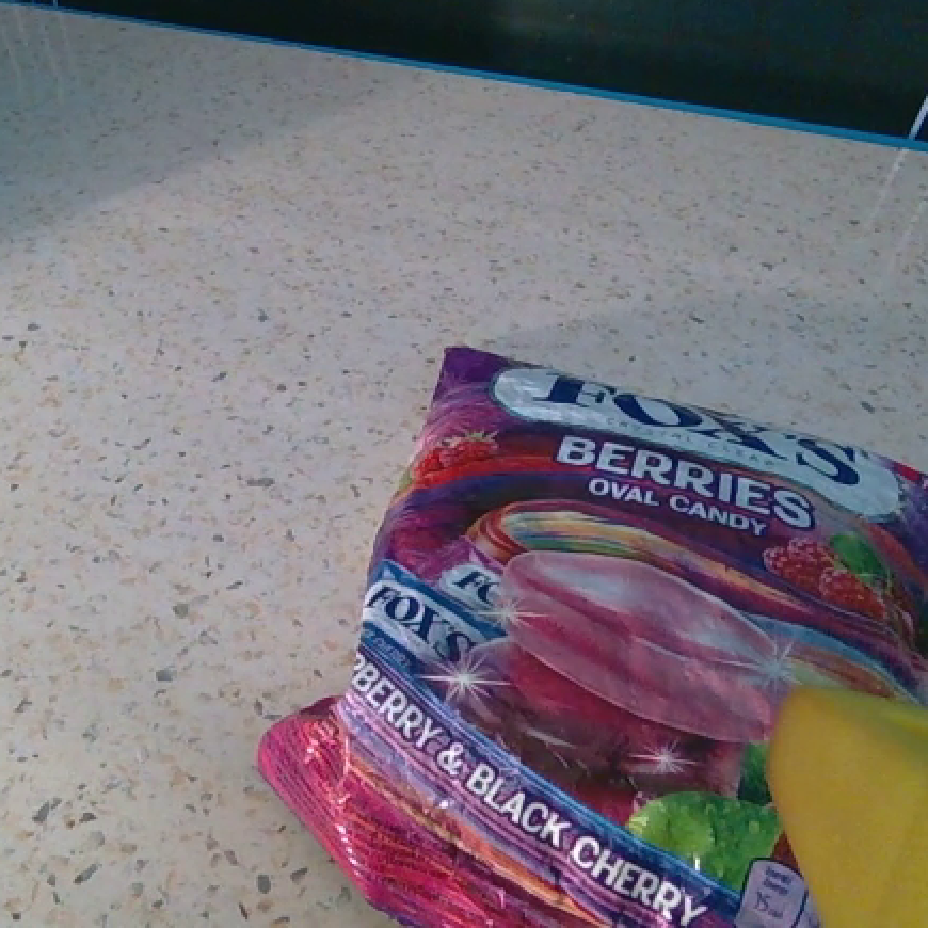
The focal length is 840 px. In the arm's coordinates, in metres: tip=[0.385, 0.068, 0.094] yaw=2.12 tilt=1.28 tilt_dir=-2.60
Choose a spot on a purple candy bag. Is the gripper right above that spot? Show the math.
Purple candy bag: pixel (638, 630)
Where the gripper would land: below the picture
Gap right in the picture: about 0.051 m
Gap up in the picture: about 0.039 m
Picture right, in the arm's axes = (cos(yaw), sin(yaw)) = (cos(2.12), sin(2.12)) = (-0.522, 0.853)
Picture up, in the arm's axes = (-sin(yaw), cos(yaw)) = (-0.853, -0.522)
Move = gap right * picture right + gap up * picture up = 0.051 * (-0.522, 0.853) + 0.039 * (-0.853, -0.522) = (-0.060, 0.023) m
Target = tip + move = (0.385, 0.068) + (-0.060, 0.023) = (0.325, 0.091) m
Length of the move = sqrt((-0.060)^2 + 0.023^2) = 0.064 m
Lined up (within 0.02 m)? 0.064 >= 0.02, so no
